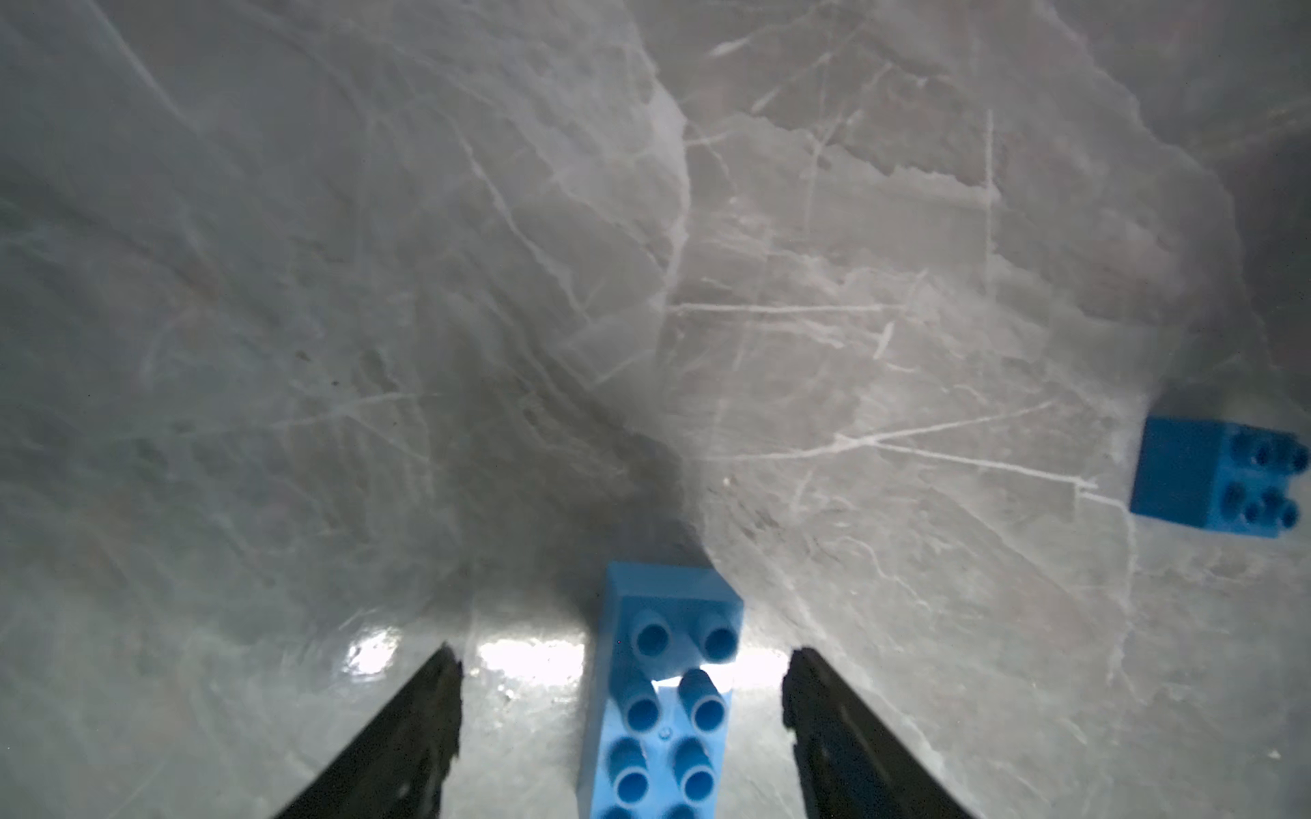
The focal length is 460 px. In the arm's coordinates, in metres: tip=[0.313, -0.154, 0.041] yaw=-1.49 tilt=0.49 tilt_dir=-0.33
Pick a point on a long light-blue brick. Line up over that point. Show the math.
Long light-blue brick: pixel (661, 710)
Where the gripper would land: (624, 646)
Error right in the image ≈ 0.008 m
Error up in the image ≈ -0.013 m
Image right, in the arm's axes = (cos(yaw), sin(yaw)) = (cos(-1.49), sin(-1.49)) = (0.081, -0.997)
Image up, in the arm's axes = (-sin(yaw), cos(yaw)) = (0.997, 0.081)
Move = error right × image right + error up × image up = 0.008 × (0.081, -0.997) + (-0.013) × (0.997, 0.081) = (-0.012, -0.009) m
Target = tip + move = (0.313, -0.154) + (-0.012, -0.009) = (0.301, -0.163) m
Length of the move = √((-0.012)² + (-0.009)²) = 0.015 m
Lined up already (within 0.02 m)? 0.015 < 0.02, so yes
